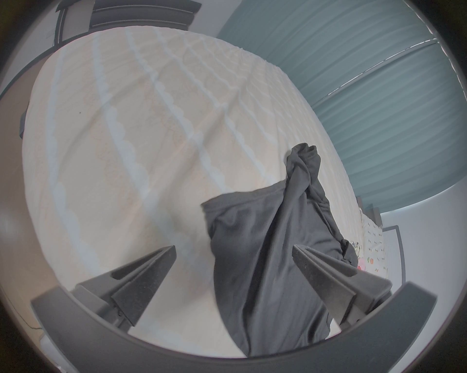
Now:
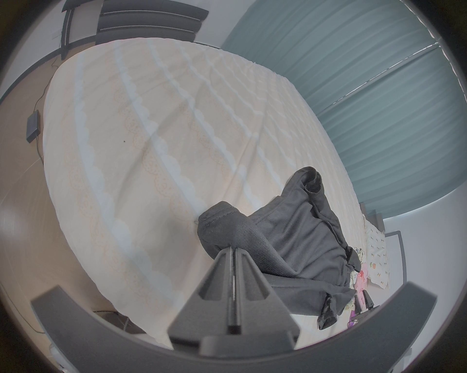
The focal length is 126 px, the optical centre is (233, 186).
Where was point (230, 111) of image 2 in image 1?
[198, 84]
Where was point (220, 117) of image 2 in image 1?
[185, 88]
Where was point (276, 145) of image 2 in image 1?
[253, 120]
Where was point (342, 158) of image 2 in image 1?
[337, 150]
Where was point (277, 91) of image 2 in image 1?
[265, 75]
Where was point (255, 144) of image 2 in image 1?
[223, 113]
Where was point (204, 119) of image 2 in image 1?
[164, 90]
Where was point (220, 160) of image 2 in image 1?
[173, 126]
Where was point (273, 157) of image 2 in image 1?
[246, 130]
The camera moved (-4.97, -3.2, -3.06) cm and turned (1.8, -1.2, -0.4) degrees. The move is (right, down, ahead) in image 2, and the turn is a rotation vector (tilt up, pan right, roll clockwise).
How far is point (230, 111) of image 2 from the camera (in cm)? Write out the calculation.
In image 1: (198, 84)
Lens distortion: too large to triangulate
Depth ~ 21.5 cm
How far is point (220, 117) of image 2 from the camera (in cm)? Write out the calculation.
In image 1: (185, 88)
Lens distortion: too large to triangulate
Depth ~ 19.5 cm
